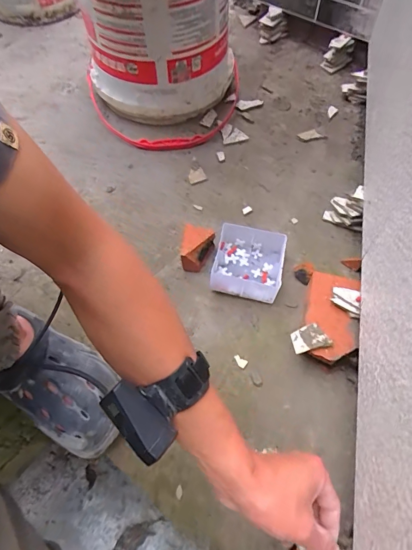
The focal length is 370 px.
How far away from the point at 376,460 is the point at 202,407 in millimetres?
179

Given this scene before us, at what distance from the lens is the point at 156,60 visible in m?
0.705

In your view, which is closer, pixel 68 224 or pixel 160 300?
pixel 68 224

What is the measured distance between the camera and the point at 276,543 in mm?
444

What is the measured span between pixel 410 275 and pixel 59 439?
449 mm

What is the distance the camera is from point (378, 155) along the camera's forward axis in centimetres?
57.3

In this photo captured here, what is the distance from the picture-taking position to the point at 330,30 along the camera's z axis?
892 millimetres

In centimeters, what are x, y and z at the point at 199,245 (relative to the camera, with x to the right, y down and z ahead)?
(-1.1, -4.8, 59.9)

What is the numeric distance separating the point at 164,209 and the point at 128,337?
40.7cm

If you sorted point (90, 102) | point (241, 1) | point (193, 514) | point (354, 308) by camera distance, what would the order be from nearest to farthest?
point (193, 514)
point (354, 308)
point (90, 102)
point (241, 1)

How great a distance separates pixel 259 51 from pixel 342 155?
0.436 metres

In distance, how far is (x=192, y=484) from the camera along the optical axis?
0.471m

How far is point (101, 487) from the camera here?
3.111 feet

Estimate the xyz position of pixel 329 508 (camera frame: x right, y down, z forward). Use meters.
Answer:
(0.124, 0.234, 0.368)

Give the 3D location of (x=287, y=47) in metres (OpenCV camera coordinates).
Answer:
(0.216, -0.607, 0.982)

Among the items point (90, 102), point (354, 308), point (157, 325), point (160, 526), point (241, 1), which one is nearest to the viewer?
point (157, 325)

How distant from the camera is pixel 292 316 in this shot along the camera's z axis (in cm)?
58.6

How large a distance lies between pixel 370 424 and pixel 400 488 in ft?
0.301

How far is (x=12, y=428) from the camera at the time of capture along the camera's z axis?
2.553ft

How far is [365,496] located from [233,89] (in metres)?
0.834

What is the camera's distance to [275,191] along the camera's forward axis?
2.354 feet

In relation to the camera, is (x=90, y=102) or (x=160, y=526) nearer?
(x=90, y=102)

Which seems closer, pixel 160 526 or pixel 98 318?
pixel 98 318
